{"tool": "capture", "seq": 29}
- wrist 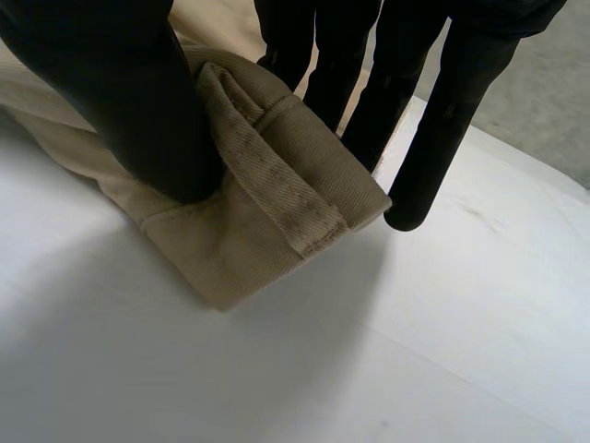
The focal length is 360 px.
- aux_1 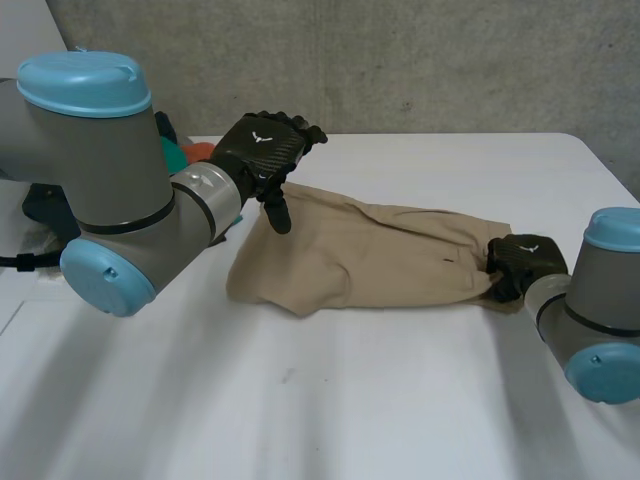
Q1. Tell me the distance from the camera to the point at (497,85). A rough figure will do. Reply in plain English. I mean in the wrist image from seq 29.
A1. Roughly 54 cm.

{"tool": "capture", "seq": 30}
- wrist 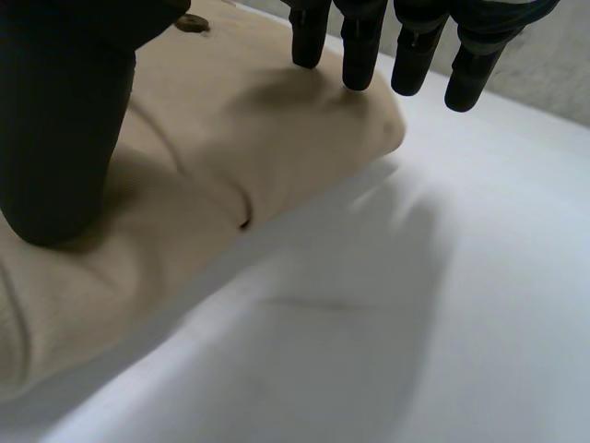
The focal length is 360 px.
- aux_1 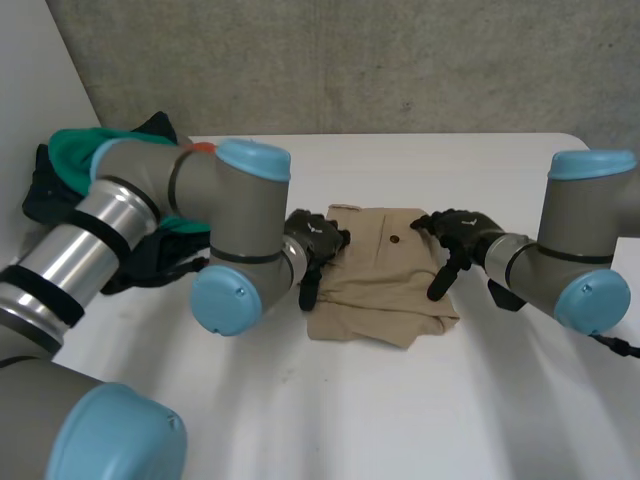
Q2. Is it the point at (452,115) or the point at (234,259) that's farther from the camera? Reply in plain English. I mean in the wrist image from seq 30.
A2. That's the point at (452,115).

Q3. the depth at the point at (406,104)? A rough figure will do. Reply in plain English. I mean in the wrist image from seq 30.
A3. I'd estimate 43 cm.

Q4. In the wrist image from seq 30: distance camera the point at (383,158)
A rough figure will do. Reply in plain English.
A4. It's 36 cm away.

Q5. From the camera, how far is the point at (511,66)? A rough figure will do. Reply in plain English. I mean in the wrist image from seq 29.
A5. The point at (511,66) sits about 52 cm away.

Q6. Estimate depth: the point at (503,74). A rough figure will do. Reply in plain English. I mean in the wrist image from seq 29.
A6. 53 cm, roughly.

